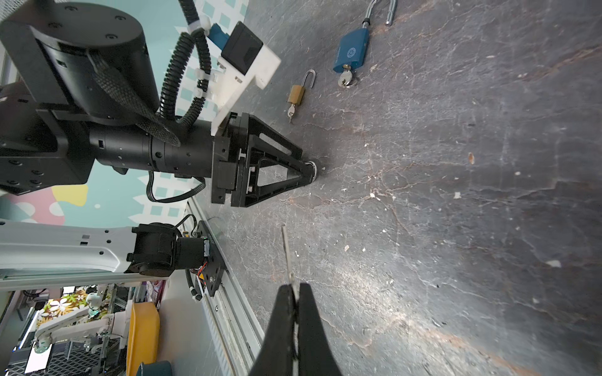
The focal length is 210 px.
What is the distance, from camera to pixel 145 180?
64.8 centimetres

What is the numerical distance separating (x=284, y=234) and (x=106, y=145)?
0.193m

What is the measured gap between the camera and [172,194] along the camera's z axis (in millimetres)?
702

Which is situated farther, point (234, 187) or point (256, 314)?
point (256, 314)

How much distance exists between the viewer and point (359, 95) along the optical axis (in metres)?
0.230

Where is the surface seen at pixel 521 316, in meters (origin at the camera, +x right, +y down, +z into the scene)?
(0.123, 0.070, 0.115)

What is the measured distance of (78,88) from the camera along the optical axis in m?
0.146

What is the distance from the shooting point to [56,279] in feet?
1.419

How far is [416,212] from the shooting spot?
0.165 metres

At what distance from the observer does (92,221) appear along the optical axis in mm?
603

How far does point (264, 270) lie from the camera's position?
1.005 feet

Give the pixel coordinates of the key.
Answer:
(287,257)

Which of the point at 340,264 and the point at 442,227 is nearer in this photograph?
the point at 442,227

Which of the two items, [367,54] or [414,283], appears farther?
[367,54]

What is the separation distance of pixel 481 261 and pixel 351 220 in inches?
3.91

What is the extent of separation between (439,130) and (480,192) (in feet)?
0.167

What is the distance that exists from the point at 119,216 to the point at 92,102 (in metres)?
0.637

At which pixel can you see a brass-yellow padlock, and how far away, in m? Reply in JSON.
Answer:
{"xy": [295, 94], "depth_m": 0.309}

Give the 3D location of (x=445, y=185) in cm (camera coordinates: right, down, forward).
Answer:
(10.8, 0.4, 15.3)

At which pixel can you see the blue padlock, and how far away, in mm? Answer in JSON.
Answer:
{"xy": [351, 50], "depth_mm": 232}
